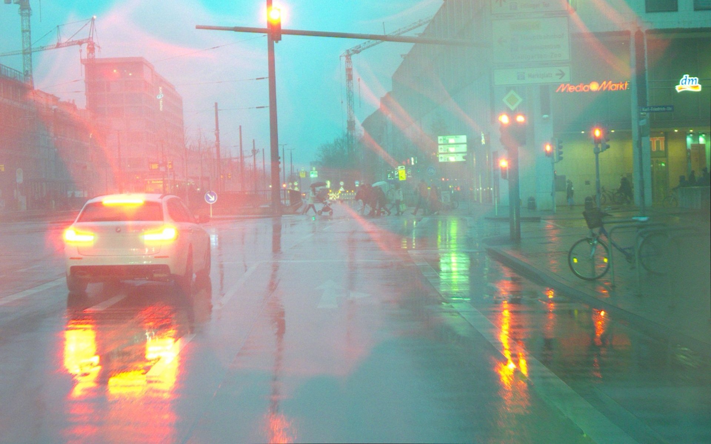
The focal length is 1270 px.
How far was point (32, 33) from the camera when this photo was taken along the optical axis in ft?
108

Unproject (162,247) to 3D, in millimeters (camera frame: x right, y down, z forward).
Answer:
(-2757, 430, 18380)

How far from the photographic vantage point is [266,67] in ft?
203

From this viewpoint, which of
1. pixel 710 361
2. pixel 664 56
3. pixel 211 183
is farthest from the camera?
pixel 211 183

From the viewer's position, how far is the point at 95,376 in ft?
59.8

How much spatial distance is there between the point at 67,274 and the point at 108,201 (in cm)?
128

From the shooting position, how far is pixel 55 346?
18.1 meters

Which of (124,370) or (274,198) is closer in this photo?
(124,370)

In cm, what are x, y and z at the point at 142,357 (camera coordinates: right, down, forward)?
(-304, 201, 1826)

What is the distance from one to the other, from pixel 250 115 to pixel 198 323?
43.9 metres

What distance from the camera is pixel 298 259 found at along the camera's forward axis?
205 ft

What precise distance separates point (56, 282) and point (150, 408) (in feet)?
7.39

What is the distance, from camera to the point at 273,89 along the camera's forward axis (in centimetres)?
6201

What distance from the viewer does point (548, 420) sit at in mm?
33013

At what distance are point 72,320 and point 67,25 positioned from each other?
1661cm

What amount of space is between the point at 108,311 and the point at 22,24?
16565 mm

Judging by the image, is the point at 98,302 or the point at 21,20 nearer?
the point at 98,302

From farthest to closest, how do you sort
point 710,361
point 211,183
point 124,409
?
1. point 211,183
2. point 124,409
3. point 710,361

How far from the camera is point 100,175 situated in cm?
1831

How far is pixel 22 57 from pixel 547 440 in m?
16.9

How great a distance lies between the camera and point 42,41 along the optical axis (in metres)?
33.1

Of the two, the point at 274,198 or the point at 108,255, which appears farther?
the point at 274,198

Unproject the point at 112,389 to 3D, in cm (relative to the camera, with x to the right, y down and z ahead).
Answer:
(-346, 245, 1823)
